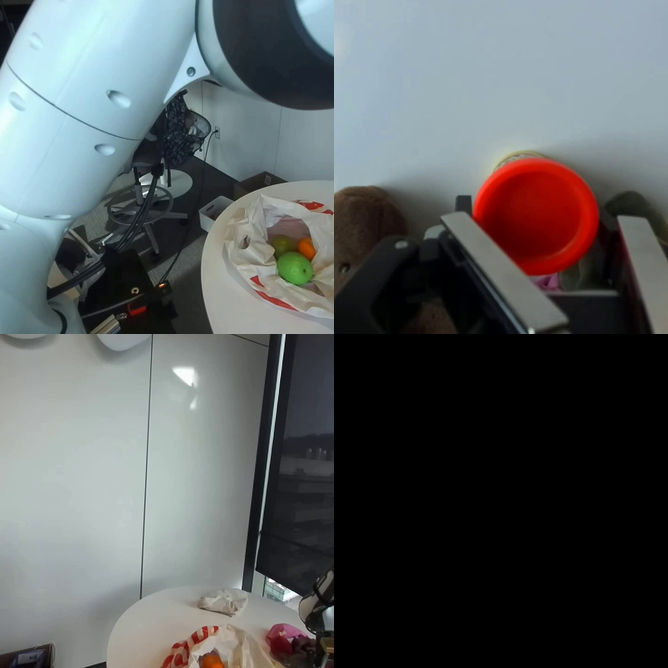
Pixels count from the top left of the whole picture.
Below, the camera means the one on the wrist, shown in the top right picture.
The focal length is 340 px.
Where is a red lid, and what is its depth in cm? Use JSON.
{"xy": [537, 213], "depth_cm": 14.5}
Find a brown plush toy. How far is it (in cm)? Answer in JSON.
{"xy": [360, 228], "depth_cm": 16.3}
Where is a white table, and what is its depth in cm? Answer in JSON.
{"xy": [490, 69], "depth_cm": 18.1}
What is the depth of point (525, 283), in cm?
8.8
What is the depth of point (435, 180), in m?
0.200
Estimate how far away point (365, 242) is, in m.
0.163
